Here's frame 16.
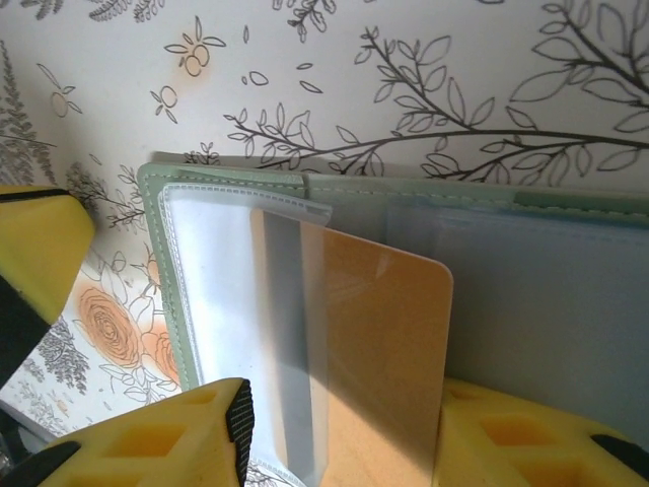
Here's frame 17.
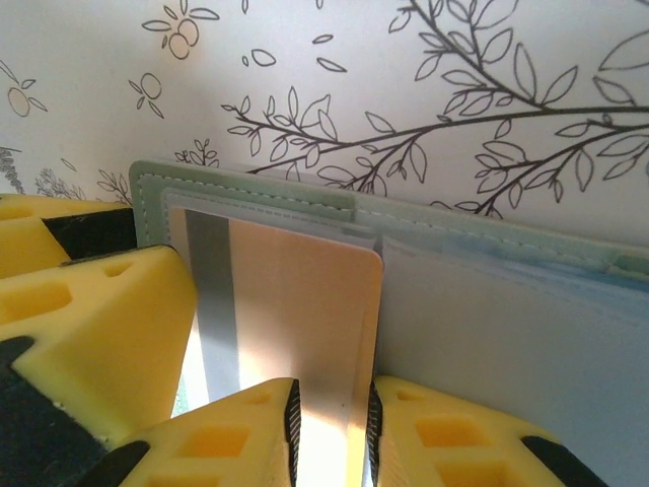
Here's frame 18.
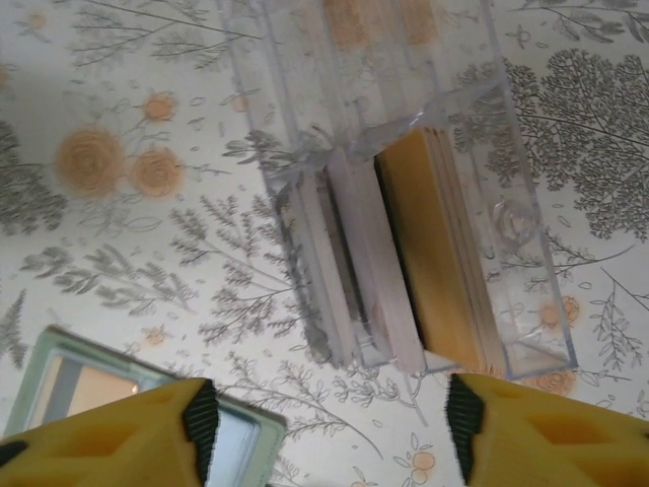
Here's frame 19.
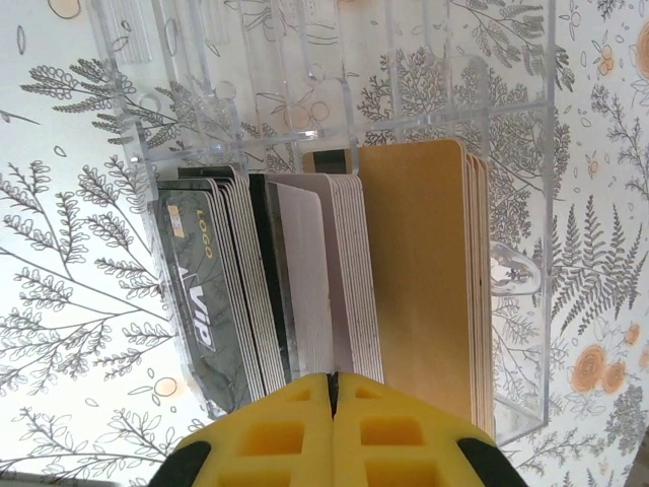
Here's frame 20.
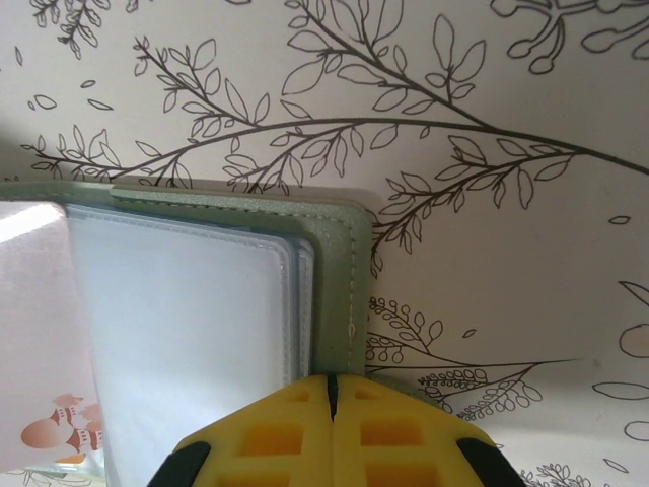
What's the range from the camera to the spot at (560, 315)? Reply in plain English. The distance from the camera to the spot at (560, 315) is 7.7 centimeters.
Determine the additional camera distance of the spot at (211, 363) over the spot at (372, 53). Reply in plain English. Taking the spot at (372, 53) as the reference, the spot at (211, 363) is farther away by 2.7 centimeters.
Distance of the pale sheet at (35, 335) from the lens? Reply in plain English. The pale sheet at (35, 335) sits 9.7 centimeters from the camera.
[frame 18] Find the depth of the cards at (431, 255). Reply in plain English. The estimated depth of the cards at (431, 255) from the camera is 14.6 centimeters.
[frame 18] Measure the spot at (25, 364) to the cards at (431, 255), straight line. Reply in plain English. Measured point to point, the spot at (25, 364) and the cards at (431, 255) are 25.5 centimeters apart.
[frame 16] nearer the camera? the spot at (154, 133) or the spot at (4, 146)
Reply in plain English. Between the spot at (4, 146) and the spot at (154, 133), the nearer to the camera turns out to be the spot at (154, 133).
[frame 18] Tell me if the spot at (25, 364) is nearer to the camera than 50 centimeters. yes
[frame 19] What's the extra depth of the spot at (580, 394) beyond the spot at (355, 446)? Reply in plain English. Along the viewing axis, the spot at (580, 394) lies beyond the spot at (355, 446) by 25.2 centimeters.
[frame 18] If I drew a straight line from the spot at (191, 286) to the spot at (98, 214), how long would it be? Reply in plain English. The spot at (191, 286) and the spot at (98, 214) sit about 7.1 centimeters from each other.
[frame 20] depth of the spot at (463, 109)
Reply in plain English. The camera is separated from the spot at (463, 109) by 6.6 centimeters.
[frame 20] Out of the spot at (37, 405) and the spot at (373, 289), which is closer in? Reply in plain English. Between the spot at (37, 405) and the spot at (373, 289), the one more in the foreground is the spot at (373, 289).
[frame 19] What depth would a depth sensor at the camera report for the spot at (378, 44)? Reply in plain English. The distance from the camera to the spot at (378, 44) comes out to 18.3 centimeters.
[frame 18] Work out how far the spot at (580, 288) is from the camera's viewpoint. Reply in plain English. Looking through the camera, the spot at (580, 288) is about 22.6 centimeters away.
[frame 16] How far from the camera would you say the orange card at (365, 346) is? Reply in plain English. The orange card at (365, 346) sits 8.5 centimeters from the camera.
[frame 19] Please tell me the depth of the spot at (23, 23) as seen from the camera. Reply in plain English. Seen from the camera, the spot at (23, 23) lies at a depth of 12.8 centimeters.
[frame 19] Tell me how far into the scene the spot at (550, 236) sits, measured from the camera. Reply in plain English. The estimated depth of the spot at (550, 236) from the camera is 26.2 centimeters.
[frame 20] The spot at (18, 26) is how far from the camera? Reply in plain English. The depth at the spot at (18, 26) is 8.0 centimeters.
